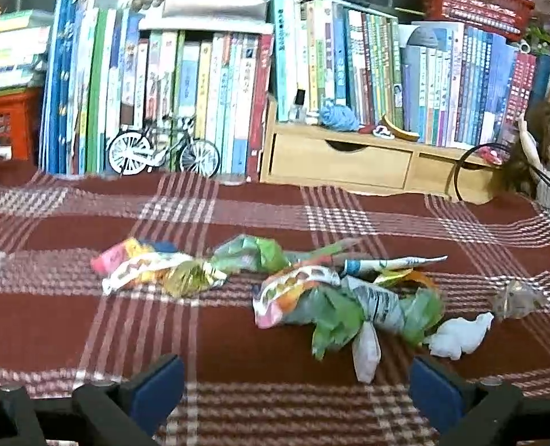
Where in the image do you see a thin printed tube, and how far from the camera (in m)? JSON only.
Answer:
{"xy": [394, 264], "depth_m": 0.388}

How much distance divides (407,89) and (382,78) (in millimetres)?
47

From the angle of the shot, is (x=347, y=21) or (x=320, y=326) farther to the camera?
(x=347, y=21)

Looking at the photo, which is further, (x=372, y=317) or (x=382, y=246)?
(x=382, y=246)

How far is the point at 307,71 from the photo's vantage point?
67.2 cm

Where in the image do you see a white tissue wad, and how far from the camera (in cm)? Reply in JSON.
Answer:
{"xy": [459, 335], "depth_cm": 32.1}

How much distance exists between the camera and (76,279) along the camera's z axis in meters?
0.352

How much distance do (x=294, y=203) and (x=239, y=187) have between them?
86 mm

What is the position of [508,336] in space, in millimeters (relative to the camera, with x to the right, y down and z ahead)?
(225, 107, 354)

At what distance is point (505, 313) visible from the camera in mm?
376

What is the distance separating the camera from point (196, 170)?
652mm

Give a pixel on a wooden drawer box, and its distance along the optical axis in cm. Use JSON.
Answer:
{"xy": [360, 162], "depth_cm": 68.4}

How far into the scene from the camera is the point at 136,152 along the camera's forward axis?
63.1cm

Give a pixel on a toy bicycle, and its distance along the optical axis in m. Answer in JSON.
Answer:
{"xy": [164, 151], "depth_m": 0.648}

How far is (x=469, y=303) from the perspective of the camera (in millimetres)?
404

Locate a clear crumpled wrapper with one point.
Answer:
(519,298)

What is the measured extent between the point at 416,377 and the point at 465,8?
75.0 cm

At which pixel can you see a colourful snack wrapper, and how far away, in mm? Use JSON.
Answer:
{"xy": [150, 270], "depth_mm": 356}

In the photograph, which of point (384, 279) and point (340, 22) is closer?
point (384, 279)

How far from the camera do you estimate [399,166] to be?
69.8 cm

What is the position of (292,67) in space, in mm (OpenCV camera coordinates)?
(25, -256, 661)

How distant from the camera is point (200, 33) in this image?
2.002ft

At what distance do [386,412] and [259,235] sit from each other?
0.267 m
